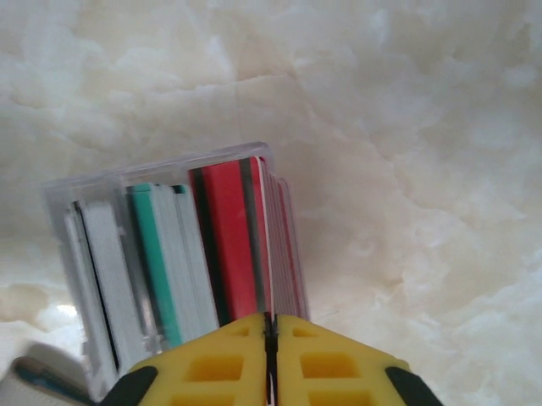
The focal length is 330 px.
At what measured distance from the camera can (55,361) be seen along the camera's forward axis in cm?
19.9

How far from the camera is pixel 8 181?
18.6 centimetres

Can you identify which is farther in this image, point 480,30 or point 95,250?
point 480,30

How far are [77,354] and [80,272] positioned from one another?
98mm

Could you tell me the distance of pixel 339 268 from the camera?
0.624ft

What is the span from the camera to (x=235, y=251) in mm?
126

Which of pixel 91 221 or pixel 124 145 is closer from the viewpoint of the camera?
pixel 91 221

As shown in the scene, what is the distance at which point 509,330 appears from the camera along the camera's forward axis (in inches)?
7.65

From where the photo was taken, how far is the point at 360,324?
195 mm

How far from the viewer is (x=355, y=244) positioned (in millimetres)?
188

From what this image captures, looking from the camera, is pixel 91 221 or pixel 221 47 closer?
pixel 91 221

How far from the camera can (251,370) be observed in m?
0.063

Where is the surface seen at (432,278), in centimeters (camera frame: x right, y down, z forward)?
(9.3, 4.2, 19.1)

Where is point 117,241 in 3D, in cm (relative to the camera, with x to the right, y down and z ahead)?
(-6.3, 1.4, 13.5)

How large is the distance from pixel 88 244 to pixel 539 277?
9.33 inches

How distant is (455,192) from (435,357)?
9.9 centimetres

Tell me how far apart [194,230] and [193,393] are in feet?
0.235

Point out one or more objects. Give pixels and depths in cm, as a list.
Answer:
- red card (228, 245): 12.6 cm
